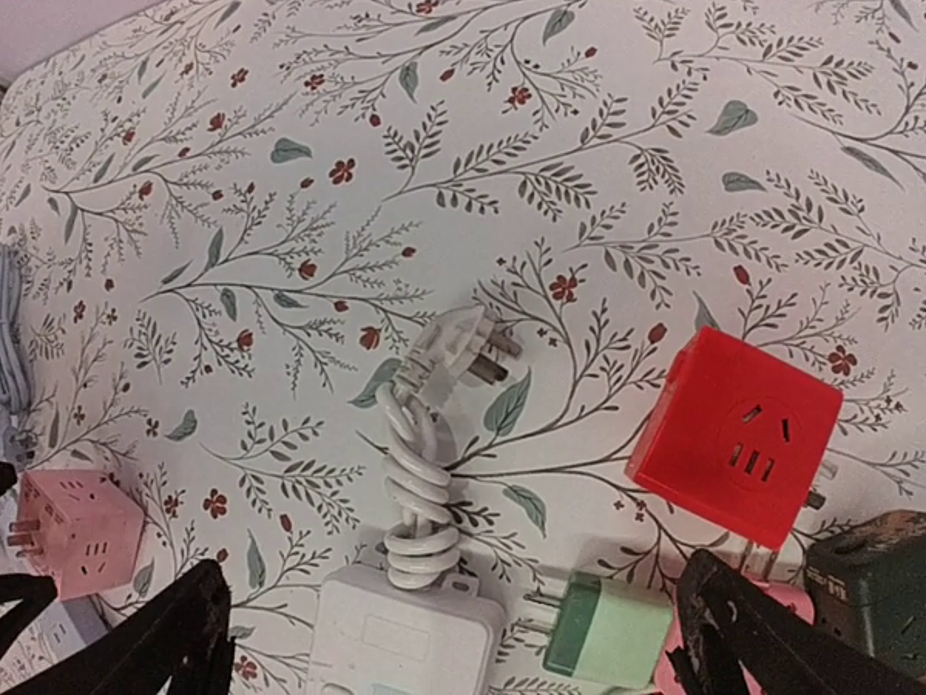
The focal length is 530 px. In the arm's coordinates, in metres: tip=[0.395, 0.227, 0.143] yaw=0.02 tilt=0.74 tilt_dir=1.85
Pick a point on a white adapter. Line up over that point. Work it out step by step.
White adapter: at (388, 640)
Where the gripper would land: (523, 523)
Error right in the image ≈ -0.053 m
Error up in the image ≈ -0.048 m
Image right, in the arm's axes = (cos(yaw), sin(yaw)) = (cos(0.02), sin(0.02)) = (1.000, 0.020)
Image up, in the arm's axes = (-sin(yaw), cos(yaw)) = (-0.020, 1.000)
Move = error right × image right + error up × image up = -0.053 × (1.000, 0.020) + (-0.048) × (-0.020, 1.000) = (-0.052, -0.049) m
Goal = tip + move = (0.395, 0.227) + (-0.052, -0.049) = (0.343, 0.178) m
Distance to move = √((-0.052)² + (-0.049)²) = 0.071 m
Lined up before the move (within 0.02 m)? 0.071 ≥ 0.02, so no
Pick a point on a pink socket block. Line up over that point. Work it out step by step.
Pink socket block: at (82, 544)
Where the gripper would land: (523, 523)
Error right in the image ≈ -0.235 m
Error up in the image ≈ -0.027 m
Image right, in the arm's axes = (cos(yaw), sin(yaw)) = (cos(0.02), sin(0.02)) = (1.000, 0.020)
Image up, in the arm's axes = (-sin(yaw), cos(yaw)) = (-0.020, 1.000)
Move = error right × image right + error up × image up = -0.235 × (1.000, 0.020) + (-0.027) × (-0.020, 1.000) = (-0.234, -0.032) m
Goal = tip + move = (0.395, 0.227) + (-0.234, -0.032) = (0.161, 0.195) m
Distance to move = √((-0.234)² + (-0.032)²) = 0.236 m
Lined up before the move (within 0.02 m)? 0.236 ≥ 0.02, so no
